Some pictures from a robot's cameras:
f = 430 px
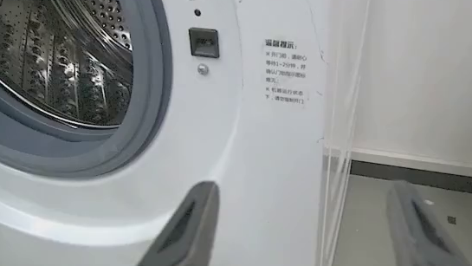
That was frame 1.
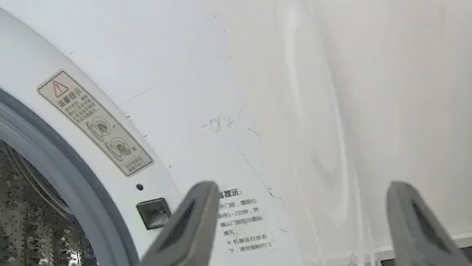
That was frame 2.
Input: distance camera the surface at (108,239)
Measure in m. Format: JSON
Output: {"answer_m": 0.33}
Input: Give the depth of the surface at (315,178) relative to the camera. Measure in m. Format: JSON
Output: {"answer_m": 0.38}
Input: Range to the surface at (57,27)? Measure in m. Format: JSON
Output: {"answer_m": 0.26}
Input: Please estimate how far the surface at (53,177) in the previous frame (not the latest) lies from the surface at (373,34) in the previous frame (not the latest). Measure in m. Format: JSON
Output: {"answer_m": 0.58}
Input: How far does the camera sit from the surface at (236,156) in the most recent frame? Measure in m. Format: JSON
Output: {"answer_m": 0.26}
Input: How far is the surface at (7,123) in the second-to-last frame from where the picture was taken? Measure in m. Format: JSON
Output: {"answer_m": 0.54}
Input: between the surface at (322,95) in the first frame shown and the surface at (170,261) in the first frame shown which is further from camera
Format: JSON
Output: {"answer": "surface at (322,95) in the first frame shown"}
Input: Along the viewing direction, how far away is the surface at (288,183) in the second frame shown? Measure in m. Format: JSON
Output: {"answer_m": 0.28}
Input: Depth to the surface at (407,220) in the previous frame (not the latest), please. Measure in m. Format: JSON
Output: {"answer_m": 0.09}
